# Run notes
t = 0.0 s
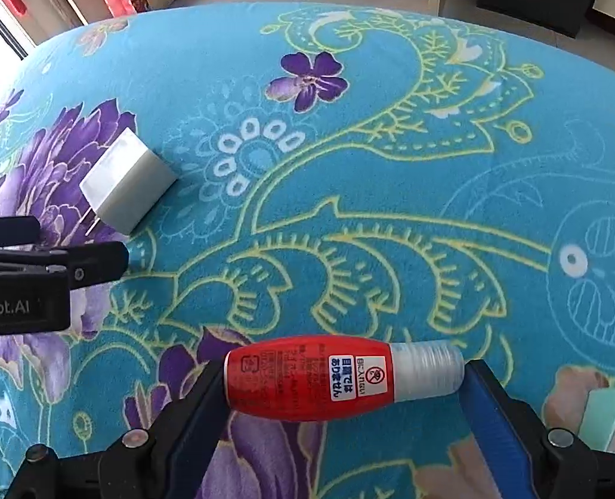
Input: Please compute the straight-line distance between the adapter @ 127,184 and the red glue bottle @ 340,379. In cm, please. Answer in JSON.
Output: {"value_cm": 13.3}
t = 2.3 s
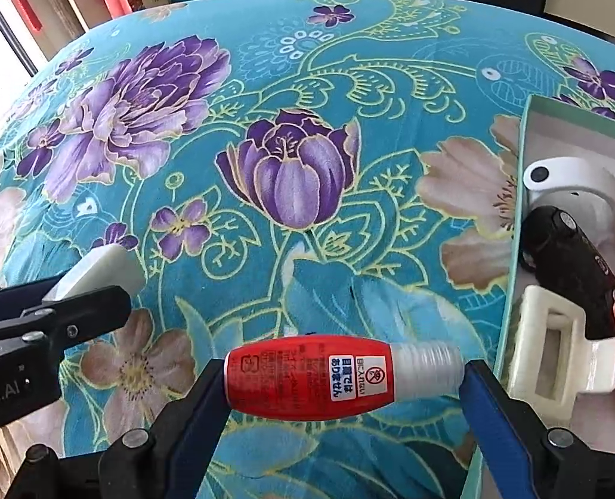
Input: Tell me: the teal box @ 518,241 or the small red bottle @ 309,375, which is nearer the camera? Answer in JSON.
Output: {"value": "small red bottle"}
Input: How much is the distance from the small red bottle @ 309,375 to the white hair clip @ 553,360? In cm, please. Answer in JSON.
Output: {"value_cm": 9.9}
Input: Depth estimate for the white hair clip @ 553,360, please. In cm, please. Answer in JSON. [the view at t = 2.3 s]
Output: {"value_cm": 11.7}
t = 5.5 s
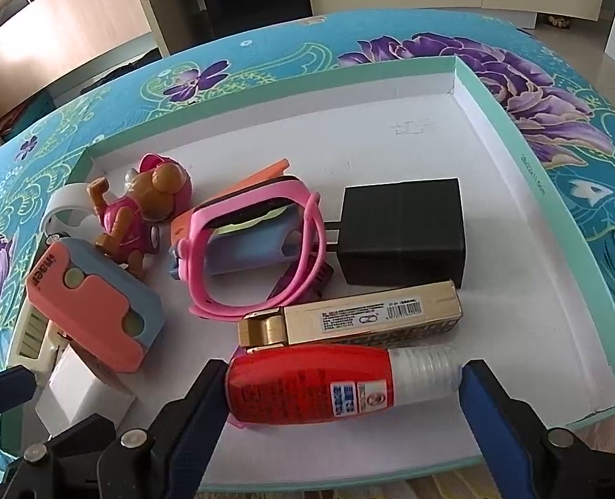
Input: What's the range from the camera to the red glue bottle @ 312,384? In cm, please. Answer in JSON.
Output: {"value_cm": 10.2}
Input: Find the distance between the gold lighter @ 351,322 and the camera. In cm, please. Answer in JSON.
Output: {"value_cm": 12.4}
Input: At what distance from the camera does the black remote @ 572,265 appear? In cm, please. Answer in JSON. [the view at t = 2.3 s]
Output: {"value_cm": 13.1}
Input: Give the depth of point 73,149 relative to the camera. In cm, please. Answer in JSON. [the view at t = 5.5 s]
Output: {"value_cm": 30.5}
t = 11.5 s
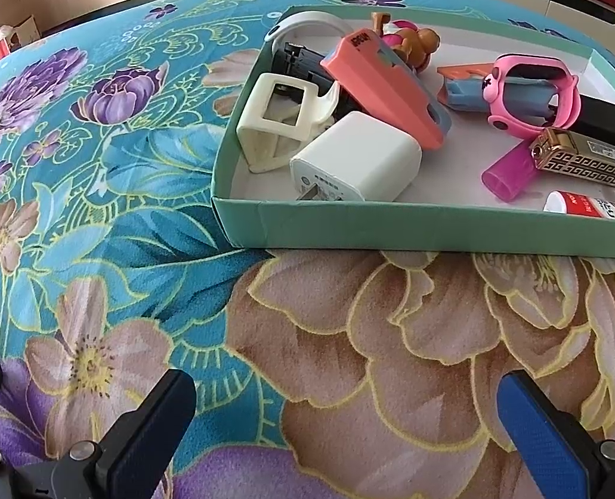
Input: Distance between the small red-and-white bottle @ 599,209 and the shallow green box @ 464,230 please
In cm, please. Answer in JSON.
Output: {"value_cm": 7.4}
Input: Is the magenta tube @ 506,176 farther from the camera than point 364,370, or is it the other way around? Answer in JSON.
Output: {"value": "magenta tube @ 506,176"}
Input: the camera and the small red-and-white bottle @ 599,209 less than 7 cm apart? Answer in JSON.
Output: {"value": false}
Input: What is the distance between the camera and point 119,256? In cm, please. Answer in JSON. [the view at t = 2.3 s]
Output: {"value_cm": 15.8}
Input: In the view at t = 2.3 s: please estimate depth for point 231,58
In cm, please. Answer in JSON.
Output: {"value_cm": 29.0}
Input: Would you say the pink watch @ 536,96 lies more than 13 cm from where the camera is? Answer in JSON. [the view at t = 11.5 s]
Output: {"value": true}
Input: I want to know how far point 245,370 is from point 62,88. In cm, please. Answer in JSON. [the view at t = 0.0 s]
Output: {"value_cm": 31.2}
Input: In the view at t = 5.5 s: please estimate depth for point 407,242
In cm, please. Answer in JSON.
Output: {"value_cm": 13.5}
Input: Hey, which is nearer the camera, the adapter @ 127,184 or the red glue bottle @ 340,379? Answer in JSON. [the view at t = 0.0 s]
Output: {"value": "red glue bottle"}
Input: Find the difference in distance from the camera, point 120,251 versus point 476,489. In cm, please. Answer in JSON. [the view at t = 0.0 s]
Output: {"value_cm": 5.5}
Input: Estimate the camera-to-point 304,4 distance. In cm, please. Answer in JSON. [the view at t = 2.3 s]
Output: {"value_cm": 31.1}
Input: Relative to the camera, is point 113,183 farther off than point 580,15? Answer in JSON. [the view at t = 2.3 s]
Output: {"value": false}
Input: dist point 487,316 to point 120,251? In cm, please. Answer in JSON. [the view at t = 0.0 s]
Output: {"value_cm": 16.3}
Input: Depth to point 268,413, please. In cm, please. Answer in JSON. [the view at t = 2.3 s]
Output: {"value_cm": 10.4}
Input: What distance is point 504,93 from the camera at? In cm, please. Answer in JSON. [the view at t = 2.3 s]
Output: {"value_cm": 21.9}
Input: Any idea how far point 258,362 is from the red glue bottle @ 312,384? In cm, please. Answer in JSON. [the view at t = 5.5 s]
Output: {"value_cm": 1.8}
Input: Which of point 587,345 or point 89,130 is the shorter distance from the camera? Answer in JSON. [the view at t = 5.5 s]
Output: {"value": "point 587,345"}
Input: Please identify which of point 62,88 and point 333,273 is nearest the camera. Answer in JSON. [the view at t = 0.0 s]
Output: {"value": "point 333,273"}
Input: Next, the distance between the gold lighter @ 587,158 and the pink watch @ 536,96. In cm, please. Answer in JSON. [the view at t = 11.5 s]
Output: {"value_cm": 4.8}
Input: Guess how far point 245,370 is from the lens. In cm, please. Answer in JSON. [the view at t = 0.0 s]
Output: {"value_cm": 10.6}
